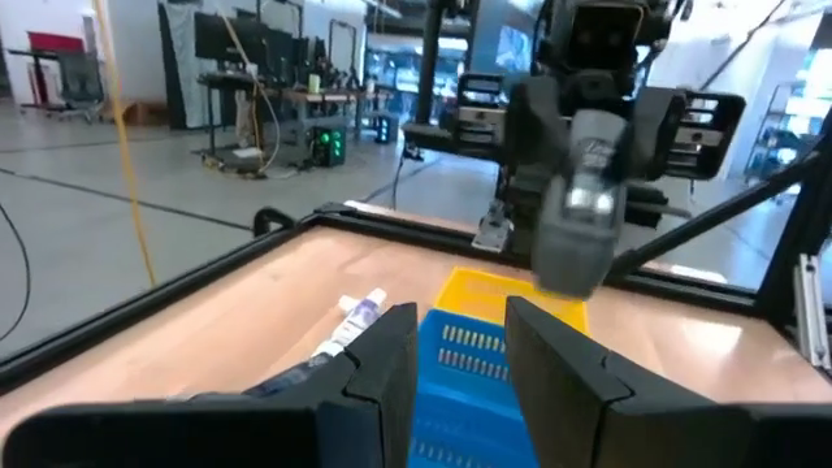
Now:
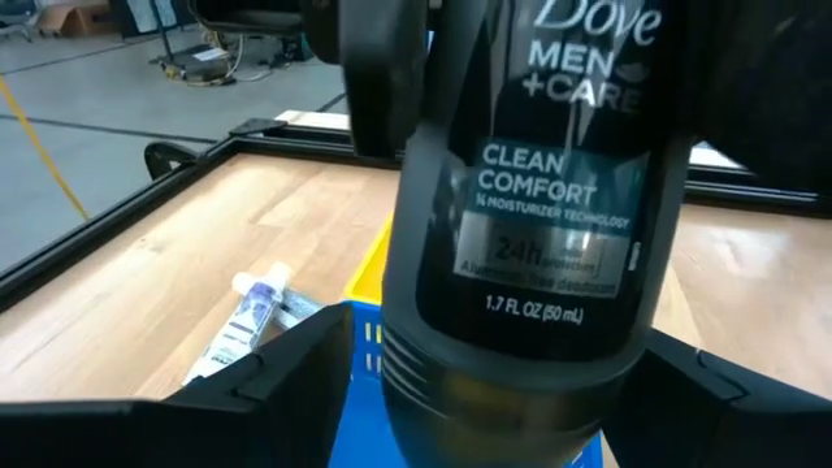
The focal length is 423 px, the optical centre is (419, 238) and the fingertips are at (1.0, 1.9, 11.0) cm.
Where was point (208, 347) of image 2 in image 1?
[331, 335]
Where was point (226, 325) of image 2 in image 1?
[344, 323]
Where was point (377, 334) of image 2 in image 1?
[451, 335]
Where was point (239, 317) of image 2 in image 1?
[354, 318]
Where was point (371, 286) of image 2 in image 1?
[445, 306]
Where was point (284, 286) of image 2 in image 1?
[380, 305]
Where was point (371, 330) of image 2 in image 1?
[447, 331]
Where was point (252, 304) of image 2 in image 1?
[362, 311]
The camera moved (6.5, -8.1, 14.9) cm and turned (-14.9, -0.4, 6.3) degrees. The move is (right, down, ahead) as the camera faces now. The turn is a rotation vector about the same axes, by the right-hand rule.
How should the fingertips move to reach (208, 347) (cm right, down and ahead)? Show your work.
In image 1: (331, 335)
Lens distortion: small
Without the rotation = (331, 335) rotated by (14.9, 0.4, -6.3) degrees = (341, 232)
Disparity in x = 341 − 208 = 133 px
Pixels from centre = 341 − 419 = -78 px
Depth = (focal length × move right − pixels from centre × move ahead) / disparity = (423 × 6.5 − (-78) × 14.9) / 133 = (2749.5 − (-1162.2)) / 133 = 3911.7 / 133 = 29.4 cm
Right of the camera ≈ -14.8 cm
Down from the camera ≈ 7.7 cm
From the fingertips = (right, down, depth) − fingertips = (-14.8, 7.7, 29.4) − (1.0, 1.9, 11.0) = (-15.8, 5.8, 18.4) cm
Between the fingers? no
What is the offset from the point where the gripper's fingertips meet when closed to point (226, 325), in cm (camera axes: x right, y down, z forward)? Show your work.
In image 1: (344, 323)
Lens distortion: small
Without the rotation = (344, 323) rotated by (14.9, 0.4, -6.3) degrees = (352, 219)
Disparity in x = 352 − 226 = 126 px
Pixels from centre = 352 − 419 = -67 px
Depth = (focal length × move right − pixels from centre × move ahead) / disparity = (423 × 6.5 − (-67) × 14.9) / 126 = (2749.5 − (-998.3)) / 126 = 3747.8 / 126 = 29.7 cm
Right of the camera = (x − centre x) × depth / focal length = (226 − 419) × 29.7 / 423 = -13.6 cm
Down from the camera = (y − centre y) × depth / focal length = (325 − 238) × 29.7 / 423 = 6.1 cm
From the fingertips = (right, down, depth) − fingertips = (-13.6, 6.1, 29.7) − (1.0, 1.9, 11.0) = (-14.6, 4.2, 18.7) cm
Between the fingers? no
